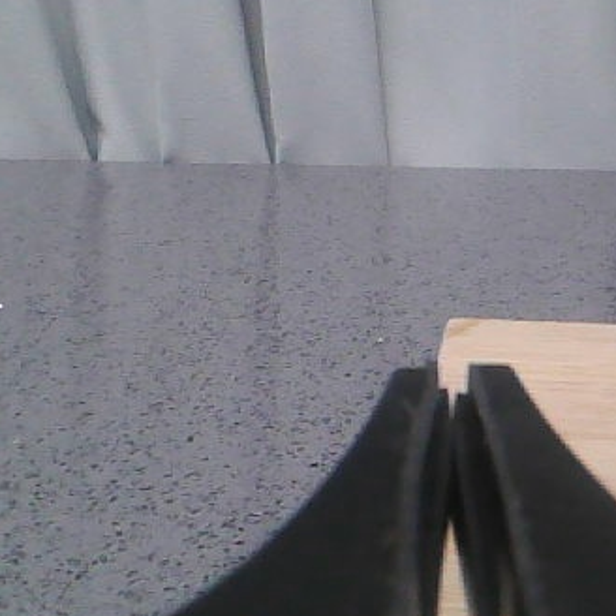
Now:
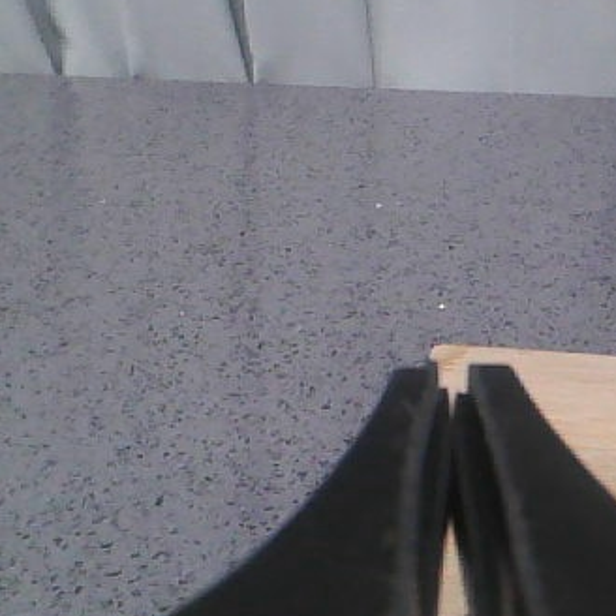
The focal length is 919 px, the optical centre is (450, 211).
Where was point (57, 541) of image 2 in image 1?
[91, 466]
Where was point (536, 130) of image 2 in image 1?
[541, 193]
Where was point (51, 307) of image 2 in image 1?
[87, 311]
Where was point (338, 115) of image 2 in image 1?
[355, 185]
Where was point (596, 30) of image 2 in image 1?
[594, 108]
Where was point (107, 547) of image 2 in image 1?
[140, 469]
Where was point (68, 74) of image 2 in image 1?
[103, 159]
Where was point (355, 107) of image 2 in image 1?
[371, 180]
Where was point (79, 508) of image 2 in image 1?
[113, 443]
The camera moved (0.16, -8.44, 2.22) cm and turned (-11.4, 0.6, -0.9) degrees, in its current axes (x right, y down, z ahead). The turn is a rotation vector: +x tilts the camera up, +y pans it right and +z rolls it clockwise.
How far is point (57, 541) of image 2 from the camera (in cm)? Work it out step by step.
In image 1: (91, 466)
Lens distortion: small
Corrected for the turn = (91, 466) rotated by (11.4, -0.6, 0.9) degrees = (90, 272)
Shift in y = 272 - 541 = -269 px
Pixels from centre = 272 - 211 = 61 px
Depth = (focal length * move down - pixels from centre * move ahead) / shift = (919 * (-8.44) - 61 * 2.22) / (-269) = (-7756.36 - 135.42) / (-269) = -7891.78 / (-269) = 29.3 cm
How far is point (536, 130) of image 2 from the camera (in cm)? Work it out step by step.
In image 1: (541, 193)
Lens distortion: small
Corrected for the turn = (541, 193) rotated by (11.4, -0.6, 0.9) degrees = (535, 8)
Shift in y = 8 - 130 = -122 px
Pixels from centre = 8 - 211 = -203 px
Depth = (focal length * move down - pixels from centre * move ahead) / shift = (919 * (-8.44) - (-203) * 2.22) / (-122) = (-7756.36 - (-450.66)) / (-122) = -7305.7 / (-122) = 59.9 cm
